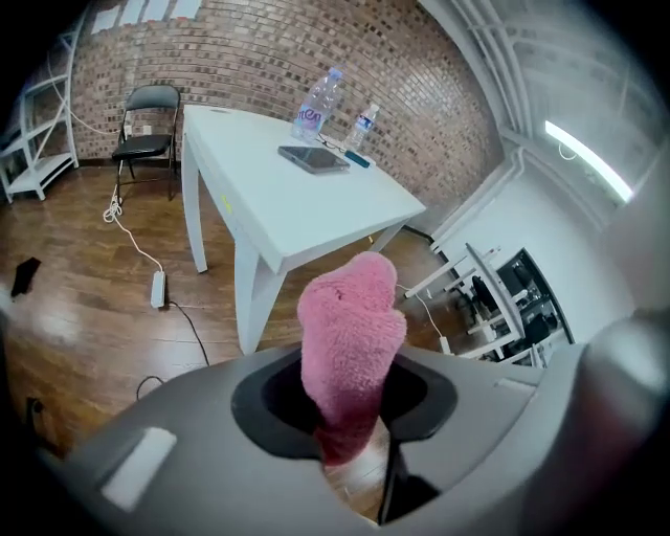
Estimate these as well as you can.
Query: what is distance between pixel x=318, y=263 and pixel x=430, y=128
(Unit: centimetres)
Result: Approximately 198.1 centimeters.
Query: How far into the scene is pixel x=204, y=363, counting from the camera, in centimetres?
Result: Approximately 49.0 centimeters.
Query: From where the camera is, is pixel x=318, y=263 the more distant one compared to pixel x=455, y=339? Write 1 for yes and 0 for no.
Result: 0
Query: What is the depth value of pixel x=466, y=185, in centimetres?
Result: Approximately 213.2 centimeters.
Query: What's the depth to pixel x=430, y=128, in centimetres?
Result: Approximately 132.5 centimeters.
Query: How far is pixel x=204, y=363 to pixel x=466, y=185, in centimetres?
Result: Approximately 370.9 centimeters.
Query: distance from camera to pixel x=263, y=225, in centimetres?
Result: Approximately 13.6 centimeters.
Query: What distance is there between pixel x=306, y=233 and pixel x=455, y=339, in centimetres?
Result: Approximately 210.6 centimeters.
